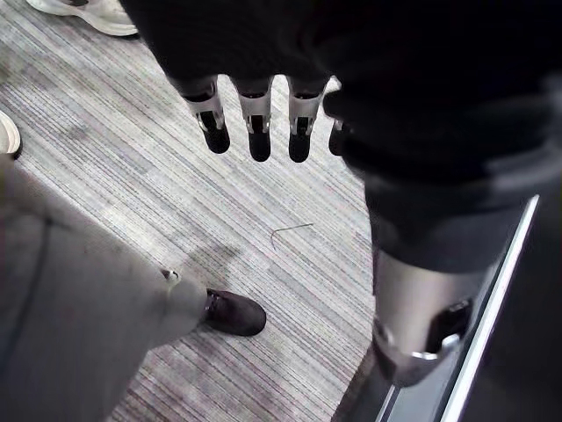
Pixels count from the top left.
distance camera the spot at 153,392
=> roughly 0.425 m
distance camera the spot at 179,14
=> roughly 0.068 m
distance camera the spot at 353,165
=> roughly 0.073 m
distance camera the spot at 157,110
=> roughly 0.567 m
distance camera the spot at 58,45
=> roughly 0.554 m
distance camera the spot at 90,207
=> roughly 0.482 m
